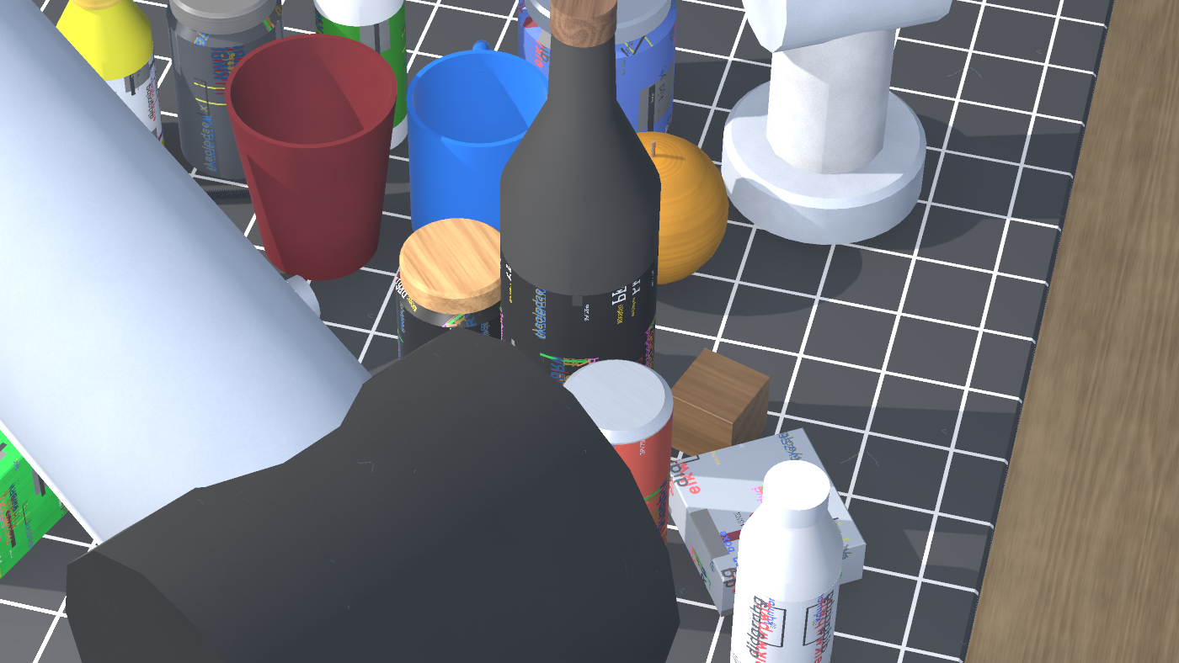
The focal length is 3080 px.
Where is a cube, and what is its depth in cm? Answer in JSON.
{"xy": [717, 405], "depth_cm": 155.2}
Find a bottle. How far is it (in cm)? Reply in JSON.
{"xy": [787, 571], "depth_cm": 140.0}
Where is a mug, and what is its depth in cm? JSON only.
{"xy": [468, 114], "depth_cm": 169.1}
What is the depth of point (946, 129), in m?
1.75
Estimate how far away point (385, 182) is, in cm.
164.5
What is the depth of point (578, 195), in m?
1.41
